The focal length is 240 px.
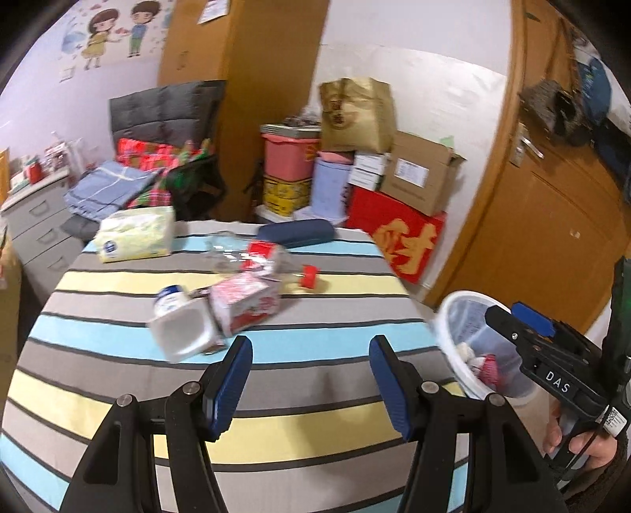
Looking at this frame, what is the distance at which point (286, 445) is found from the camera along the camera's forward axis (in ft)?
0.549

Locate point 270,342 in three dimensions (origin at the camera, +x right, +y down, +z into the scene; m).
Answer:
(-0.045, 0.071, 0.251)

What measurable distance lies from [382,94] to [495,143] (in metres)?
0.473

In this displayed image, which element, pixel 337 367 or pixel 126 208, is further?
pixel 126 208

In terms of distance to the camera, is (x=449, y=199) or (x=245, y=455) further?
(x=449, y=199)

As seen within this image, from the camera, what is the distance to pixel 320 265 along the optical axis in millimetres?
378

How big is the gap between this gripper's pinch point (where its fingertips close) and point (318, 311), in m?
0.171

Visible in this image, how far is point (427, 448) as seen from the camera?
0.048 m

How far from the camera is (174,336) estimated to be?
0.197m

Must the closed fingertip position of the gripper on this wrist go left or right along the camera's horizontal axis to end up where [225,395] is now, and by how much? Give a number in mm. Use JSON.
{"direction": "left", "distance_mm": 31}

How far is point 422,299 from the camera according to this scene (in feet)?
3.699

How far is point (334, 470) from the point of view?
0.153 meters

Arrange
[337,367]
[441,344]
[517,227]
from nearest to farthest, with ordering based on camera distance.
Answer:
[337,367] → [441,344] → [517,227]

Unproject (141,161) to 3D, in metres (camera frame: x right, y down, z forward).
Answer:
(-0.593, -0.399, 0.617)

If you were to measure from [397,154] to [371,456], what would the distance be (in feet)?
2.974

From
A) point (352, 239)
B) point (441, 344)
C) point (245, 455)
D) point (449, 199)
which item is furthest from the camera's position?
point (449, 199)

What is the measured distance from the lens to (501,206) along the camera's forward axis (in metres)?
0.705

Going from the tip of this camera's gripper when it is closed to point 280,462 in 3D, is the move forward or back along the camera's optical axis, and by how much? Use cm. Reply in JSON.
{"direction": "forward", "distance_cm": 2.3}

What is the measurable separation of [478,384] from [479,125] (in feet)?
3.093

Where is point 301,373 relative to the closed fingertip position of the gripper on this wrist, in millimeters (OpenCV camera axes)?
(-11, 62, 97)

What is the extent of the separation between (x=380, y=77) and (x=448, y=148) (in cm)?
49.5

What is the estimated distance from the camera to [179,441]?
1.90 inches

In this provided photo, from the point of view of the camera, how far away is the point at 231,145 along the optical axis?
85.3 centimetres

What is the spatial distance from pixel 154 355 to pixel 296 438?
0.164m

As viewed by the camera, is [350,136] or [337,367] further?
[350,136]

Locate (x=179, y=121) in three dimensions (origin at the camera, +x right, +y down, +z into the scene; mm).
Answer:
(-427, -499, 574)

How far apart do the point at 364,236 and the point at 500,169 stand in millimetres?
706
